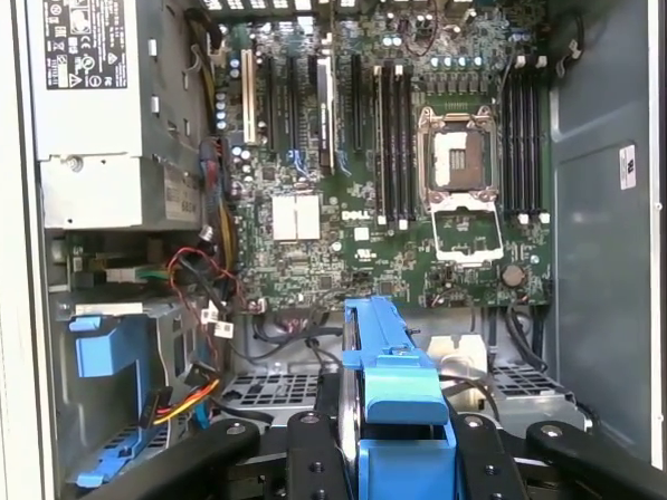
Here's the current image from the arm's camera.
- Can you tell how far the motherboard located at (365,151) is from the camera? (Unit: cm) Format: JSON
- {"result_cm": 43.7}
- Depth of the spot at (56,160) from the viewer? (Unit: cm) Format: JSON
- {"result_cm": 28.7}
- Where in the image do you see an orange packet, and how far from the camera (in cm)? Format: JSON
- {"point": null, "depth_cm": null}
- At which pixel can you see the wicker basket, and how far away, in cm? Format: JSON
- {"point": null, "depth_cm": null}
- I'd like the distance from the camera to the spot at (188,275). (Unit: cm) Format: JSON
- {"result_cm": 36.9}
